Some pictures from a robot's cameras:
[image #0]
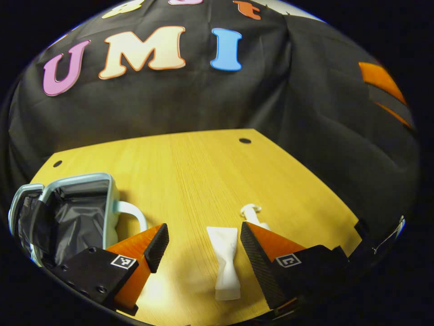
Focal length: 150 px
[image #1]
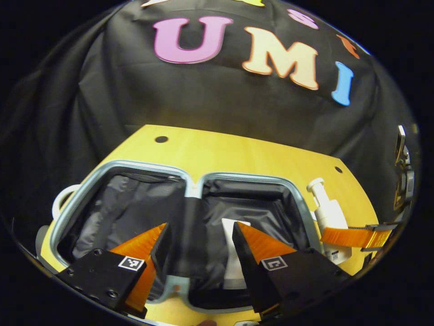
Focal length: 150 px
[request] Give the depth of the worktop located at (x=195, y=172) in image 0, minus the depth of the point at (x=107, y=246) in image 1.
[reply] 25.2 cm
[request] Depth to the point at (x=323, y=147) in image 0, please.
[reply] 71.9 cm
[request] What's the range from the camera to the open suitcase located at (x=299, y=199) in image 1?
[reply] 25.8 cm
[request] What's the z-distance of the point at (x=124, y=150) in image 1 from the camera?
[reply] 43.2 cm
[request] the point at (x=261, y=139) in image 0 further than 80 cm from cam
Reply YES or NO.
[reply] NO
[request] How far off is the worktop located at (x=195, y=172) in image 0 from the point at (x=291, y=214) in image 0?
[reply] 28.2 cm
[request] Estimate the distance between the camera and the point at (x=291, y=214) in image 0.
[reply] 29.2 cm
